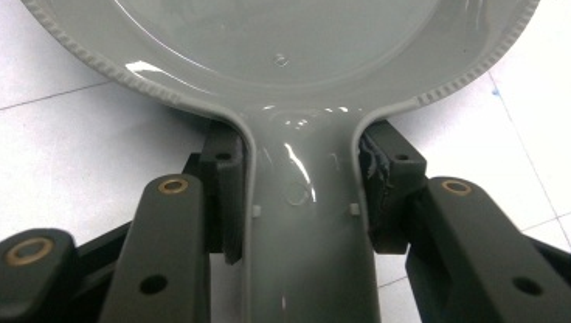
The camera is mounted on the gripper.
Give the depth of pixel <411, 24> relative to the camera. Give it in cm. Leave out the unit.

12.6

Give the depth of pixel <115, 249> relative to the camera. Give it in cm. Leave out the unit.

7.2

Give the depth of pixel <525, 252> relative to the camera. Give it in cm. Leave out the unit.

6.0

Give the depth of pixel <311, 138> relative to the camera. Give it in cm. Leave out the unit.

10.0

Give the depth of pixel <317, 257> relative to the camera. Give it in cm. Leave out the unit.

8.8

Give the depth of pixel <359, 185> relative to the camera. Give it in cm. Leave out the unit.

9.3

